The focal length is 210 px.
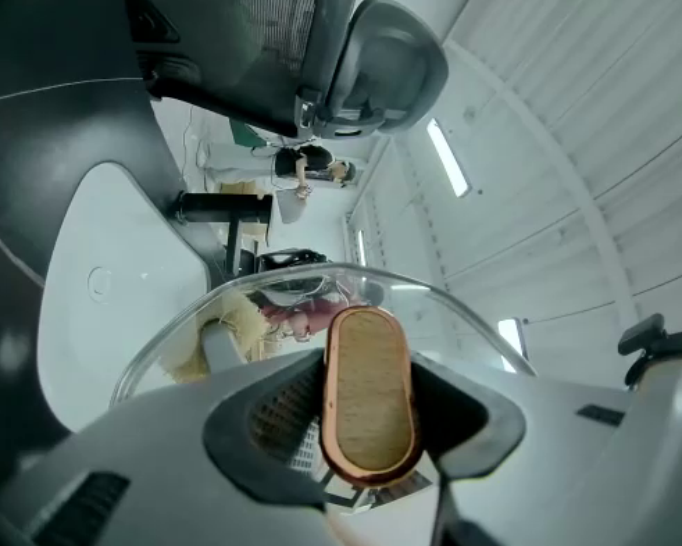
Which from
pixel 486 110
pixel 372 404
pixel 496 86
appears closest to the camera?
pixel 372 404

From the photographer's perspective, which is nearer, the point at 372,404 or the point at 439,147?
the point at 372,404

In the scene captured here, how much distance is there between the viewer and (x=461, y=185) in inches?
70.12

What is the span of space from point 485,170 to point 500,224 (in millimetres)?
647

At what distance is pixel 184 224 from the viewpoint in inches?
14.24

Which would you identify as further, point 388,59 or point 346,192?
point 346,192

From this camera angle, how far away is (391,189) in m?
3.82

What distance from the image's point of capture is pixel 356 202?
495.6cm

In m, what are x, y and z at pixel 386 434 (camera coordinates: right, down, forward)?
(0.018, 0.072, 0.080)

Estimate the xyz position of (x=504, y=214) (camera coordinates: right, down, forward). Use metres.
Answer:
(1.601, -0.542, 1.633)

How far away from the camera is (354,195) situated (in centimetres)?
486.9

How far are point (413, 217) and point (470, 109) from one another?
5.861ft

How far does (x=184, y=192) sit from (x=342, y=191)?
477.9 centimetres

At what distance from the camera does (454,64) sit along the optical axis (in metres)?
1.79

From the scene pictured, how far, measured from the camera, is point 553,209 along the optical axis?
1150 mm

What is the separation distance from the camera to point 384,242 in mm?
4221

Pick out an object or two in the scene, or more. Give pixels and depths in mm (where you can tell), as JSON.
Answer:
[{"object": "scrubber", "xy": [238, 338], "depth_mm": 158}, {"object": "glass dome", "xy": [200, 311]}]

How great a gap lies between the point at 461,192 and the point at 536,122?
3.168 ft
